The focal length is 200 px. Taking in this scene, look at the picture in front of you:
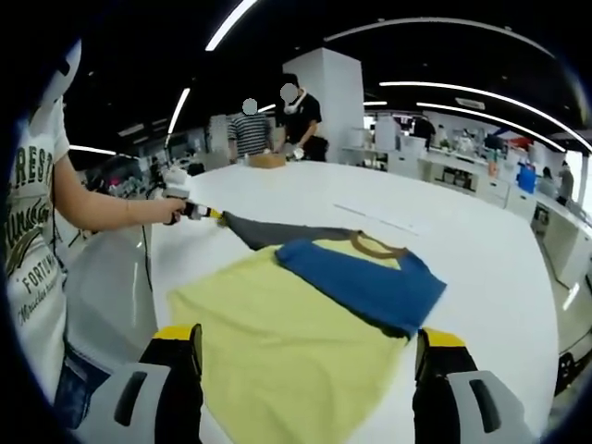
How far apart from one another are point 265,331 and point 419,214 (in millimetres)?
553

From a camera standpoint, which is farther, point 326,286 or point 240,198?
point 240,198

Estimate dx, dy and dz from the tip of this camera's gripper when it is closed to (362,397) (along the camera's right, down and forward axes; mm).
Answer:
(51, 121, 31)

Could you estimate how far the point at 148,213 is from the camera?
0.32 m

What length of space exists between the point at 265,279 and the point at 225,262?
117 millimetres

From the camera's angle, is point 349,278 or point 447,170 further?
point 447,170

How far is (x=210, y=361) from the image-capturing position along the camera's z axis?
20.4 centimetres

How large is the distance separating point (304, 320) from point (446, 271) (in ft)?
0.96

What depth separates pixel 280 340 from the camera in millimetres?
237

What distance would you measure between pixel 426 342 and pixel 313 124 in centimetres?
178.5

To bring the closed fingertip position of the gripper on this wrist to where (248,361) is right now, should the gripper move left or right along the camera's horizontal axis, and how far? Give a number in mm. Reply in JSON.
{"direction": "left", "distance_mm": 86}

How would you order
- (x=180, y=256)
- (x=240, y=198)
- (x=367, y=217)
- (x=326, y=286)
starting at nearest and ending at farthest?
(x=326, y=286) < (x=180, y=256) < (x=367, y=217) < (x=240, y=198)

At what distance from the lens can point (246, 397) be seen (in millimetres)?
165

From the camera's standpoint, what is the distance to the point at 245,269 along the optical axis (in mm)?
373

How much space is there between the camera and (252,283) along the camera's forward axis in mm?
338

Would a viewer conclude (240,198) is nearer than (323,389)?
No

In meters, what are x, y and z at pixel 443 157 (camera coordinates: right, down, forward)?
(2.033, -1.203, 2.204)

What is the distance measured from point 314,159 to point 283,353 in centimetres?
170.7

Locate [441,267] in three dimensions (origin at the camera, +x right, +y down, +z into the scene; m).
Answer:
(0.276, 0.059, 0.329)

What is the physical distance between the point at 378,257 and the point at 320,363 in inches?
9.50

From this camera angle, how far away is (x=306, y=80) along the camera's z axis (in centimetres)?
239.9

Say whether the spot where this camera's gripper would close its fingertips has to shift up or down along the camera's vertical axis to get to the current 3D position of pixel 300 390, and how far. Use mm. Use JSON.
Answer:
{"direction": "down", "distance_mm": 118}

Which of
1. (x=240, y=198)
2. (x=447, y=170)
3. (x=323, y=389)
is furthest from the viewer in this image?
(x=447, y=170)

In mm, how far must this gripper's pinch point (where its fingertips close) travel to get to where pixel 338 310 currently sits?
163

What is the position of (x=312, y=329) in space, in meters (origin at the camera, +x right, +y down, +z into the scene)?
(0.008, 0.126, 0.251)

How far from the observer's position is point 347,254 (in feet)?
1.27

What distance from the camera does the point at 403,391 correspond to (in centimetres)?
15.4
